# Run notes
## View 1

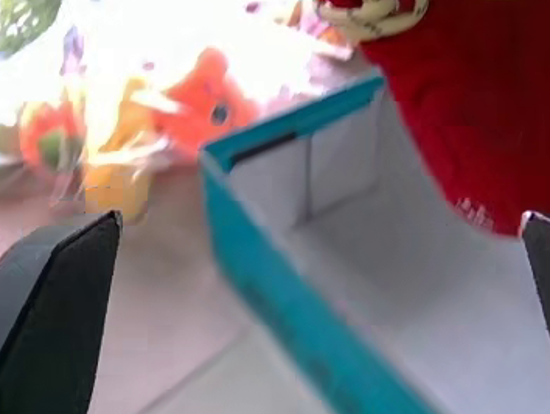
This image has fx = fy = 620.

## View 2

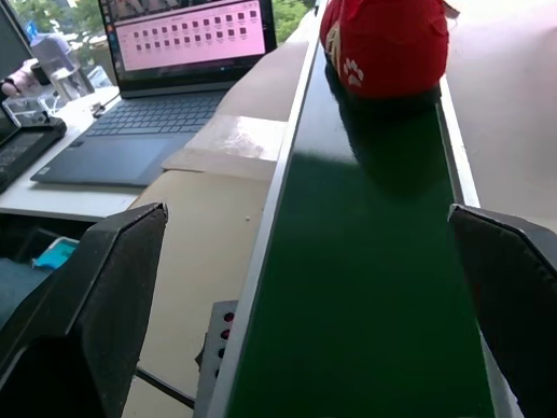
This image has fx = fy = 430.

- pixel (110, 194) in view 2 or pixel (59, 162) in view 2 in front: pixel (110, 194) in view 2
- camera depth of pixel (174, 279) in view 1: 352 mm
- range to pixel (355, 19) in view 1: 194 mm
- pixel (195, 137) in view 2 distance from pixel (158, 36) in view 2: 432 mm
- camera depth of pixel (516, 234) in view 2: 78 mm
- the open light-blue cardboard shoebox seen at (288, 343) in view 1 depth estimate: 318 mm
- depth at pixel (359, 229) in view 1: 383 mm
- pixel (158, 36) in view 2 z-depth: 752 mm
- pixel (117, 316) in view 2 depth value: 72 mm
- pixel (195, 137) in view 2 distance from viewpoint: 419 mm
